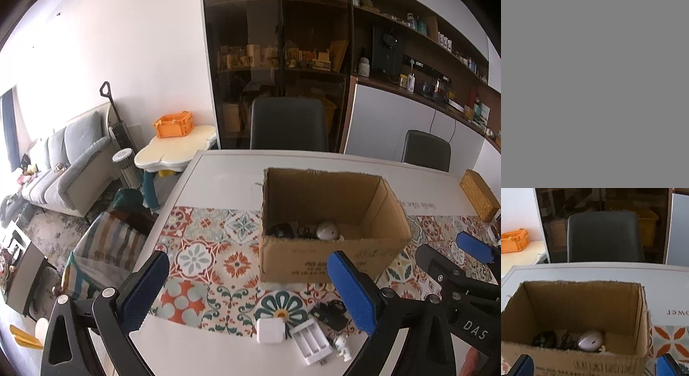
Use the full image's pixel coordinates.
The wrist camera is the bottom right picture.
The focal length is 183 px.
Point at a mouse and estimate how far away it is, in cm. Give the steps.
Location: (590, 339)
Endpoints: (578, 341), (603, 341)
Apparent size = 603 - 578 = 25 px
Physical size ≈ 5.4 cm
Depth = focal length * physical size / apparent size = 183 * 5.4 / 25 = 39.5 cm
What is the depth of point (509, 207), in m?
1.389
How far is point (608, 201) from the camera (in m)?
1.093
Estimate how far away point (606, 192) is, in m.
1.042
